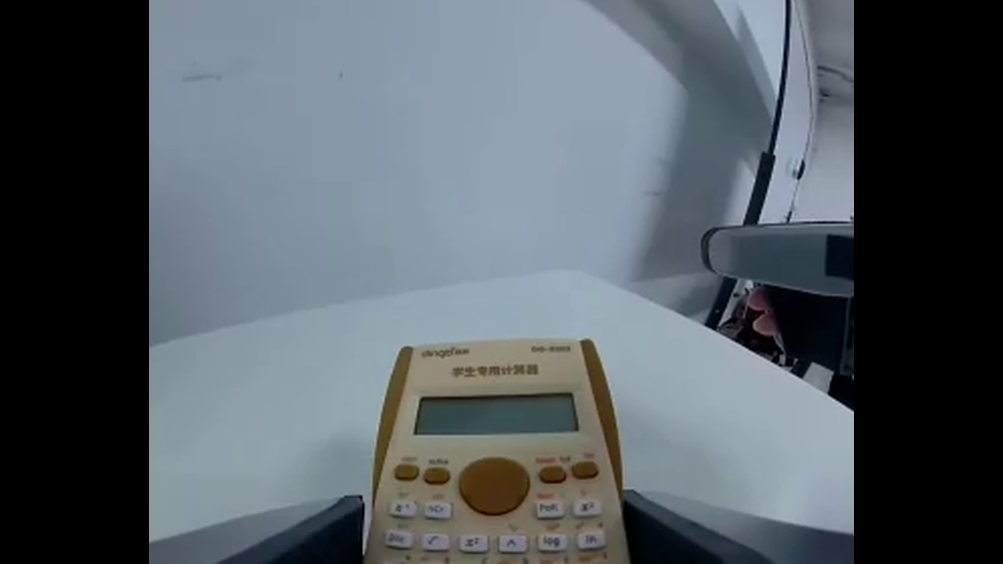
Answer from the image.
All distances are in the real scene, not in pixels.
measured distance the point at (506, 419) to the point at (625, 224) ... 880 millimeters.
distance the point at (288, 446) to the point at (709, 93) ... 1462 millimeters.
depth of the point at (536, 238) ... 674 millimeters.
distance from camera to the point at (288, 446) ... 158 millimeters.
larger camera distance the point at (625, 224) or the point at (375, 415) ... The point at (625, 224).
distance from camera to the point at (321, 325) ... 307 millimeters.
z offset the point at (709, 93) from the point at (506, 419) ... 850 millimeters.
